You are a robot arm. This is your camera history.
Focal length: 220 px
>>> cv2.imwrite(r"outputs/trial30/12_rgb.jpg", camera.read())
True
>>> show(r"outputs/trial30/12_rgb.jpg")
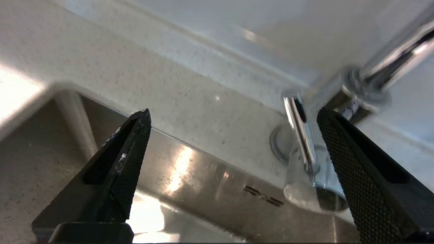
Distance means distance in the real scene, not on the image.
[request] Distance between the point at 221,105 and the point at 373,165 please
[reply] around 0.205 meters
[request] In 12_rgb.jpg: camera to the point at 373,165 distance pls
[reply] around 0.081 meters
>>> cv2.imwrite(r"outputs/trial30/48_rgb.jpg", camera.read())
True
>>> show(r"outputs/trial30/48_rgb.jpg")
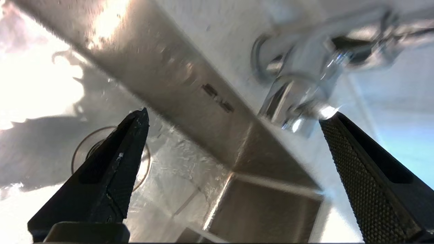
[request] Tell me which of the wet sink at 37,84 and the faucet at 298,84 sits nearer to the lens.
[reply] the faucet
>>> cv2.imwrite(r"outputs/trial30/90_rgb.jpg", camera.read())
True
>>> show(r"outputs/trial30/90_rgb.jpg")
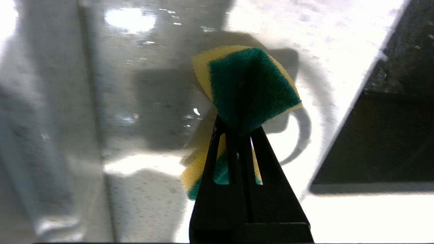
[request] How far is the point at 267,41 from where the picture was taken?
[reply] around 0.121 meters
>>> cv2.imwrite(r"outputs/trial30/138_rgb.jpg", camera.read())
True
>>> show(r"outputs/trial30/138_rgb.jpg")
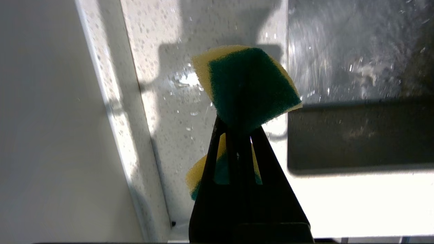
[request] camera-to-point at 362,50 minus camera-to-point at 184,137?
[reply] around 0.162 meters
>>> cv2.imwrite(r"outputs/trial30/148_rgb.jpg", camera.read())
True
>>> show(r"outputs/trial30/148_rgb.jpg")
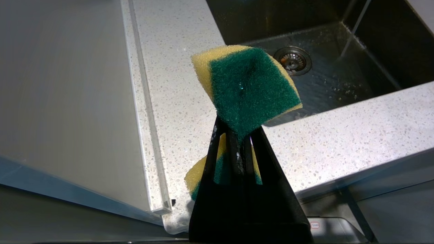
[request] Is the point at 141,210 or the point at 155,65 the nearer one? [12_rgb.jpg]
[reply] the point at 155,65
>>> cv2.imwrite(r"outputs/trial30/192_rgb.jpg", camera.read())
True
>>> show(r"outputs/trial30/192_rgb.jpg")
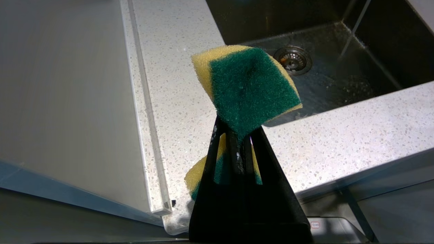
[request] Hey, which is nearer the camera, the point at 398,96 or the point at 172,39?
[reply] the point at 398,96
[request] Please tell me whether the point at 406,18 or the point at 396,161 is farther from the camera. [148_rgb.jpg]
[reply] the point at 406,18
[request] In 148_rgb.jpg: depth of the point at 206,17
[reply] around 0.460 meters
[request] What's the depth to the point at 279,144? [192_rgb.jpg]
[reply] around 0.318 meters
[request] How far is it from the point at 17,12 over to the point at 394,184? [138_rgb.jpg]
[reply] around 0.376 meters
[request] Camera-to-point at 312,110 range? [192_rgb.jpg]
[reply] around 0.612 meters
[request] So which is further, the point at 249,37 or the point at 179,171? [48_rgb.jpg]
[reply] the point at 179,171
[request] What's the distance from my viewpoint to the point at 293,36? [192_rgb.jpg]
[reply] around 0.733 meters
